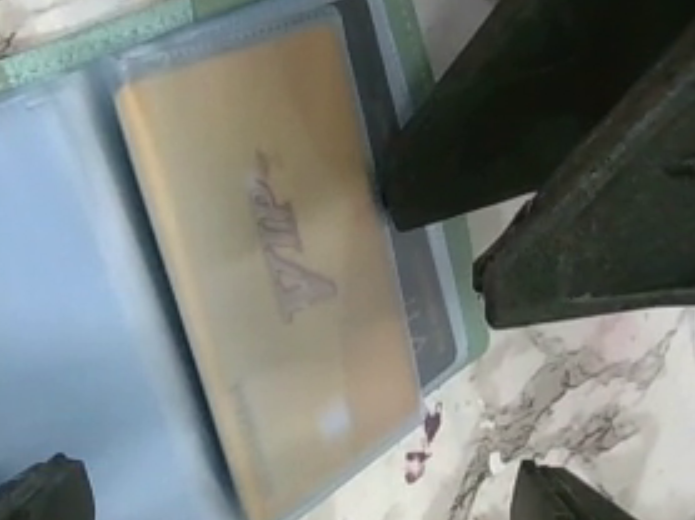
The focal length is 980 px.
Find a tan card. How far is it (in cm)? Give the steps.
Pixel: (248, 153)
Edges: (224, 52), (349, 471)
Size in the image = √((349 − 224)² + (471 − 52)²) = 437 px
Actual size ≈ 8.8 cm
Distance = focal length × actual size ÷ size in the image = 980 × 8.8 ÷ 437 = 19.7 cm
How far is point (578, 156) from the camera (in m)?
0.15
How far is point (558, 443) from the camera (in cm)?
29.5
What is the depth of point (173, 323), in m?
0.17
